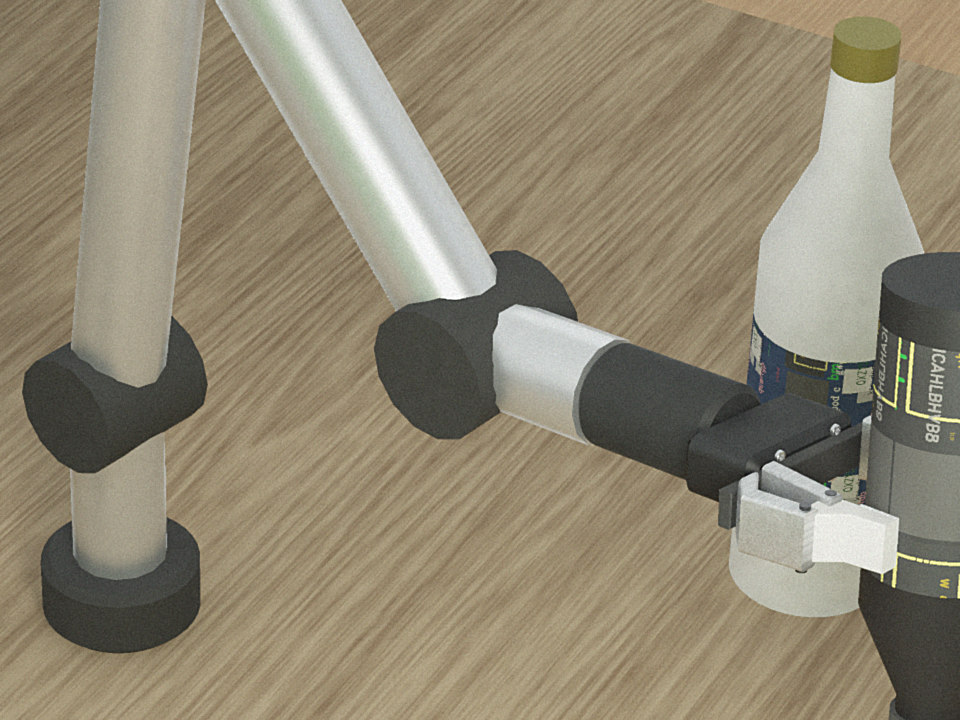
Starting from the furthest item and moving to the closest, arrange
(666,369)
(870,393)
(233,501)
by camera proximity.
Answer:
(233,501) > (870,393) > (666,369)

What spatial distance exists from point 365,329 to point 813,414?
570 millimetres

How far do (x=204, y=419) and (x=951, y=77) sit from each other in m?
0.572

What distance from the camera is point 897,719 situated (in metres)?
1.256

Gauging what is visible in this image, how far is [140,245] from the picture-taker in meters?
1.469

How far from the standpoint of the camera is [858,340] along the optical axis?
1544 millimetres

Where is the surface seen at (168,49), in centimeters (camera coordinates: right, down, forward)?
(-12.9, -12.9, 140.3)

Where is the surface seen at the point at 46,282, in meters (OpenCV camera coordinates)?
(-0.237, -0.042, 1.850)

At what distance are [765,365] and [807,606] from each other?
13.3 cm

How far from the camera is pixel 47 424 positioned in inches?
60.70

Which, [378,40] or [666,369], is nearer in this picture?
[666,369]

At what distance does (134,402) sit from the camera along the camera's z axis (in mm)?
1521

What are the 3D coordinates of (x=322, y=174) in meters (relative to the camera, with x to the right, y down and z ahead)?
(-0.063, -0.074, 1.359)

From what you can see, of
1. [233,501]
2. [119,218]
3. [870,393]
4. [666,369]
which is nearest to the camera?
[666,369]

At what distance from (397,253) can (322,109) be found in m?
0.065

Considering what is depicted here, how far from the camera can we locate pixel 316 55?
1.342 metres

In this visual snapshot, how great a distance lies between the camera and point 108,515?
1.564 metres

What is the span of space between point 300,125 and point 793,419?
234mm

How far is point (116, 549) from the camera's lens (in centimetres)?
157.5

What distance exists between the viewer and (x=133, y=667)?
1.588 meters

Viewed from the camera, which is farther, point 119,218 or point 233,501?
point 233,501

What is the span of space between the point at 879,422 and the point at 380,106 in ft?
0.859
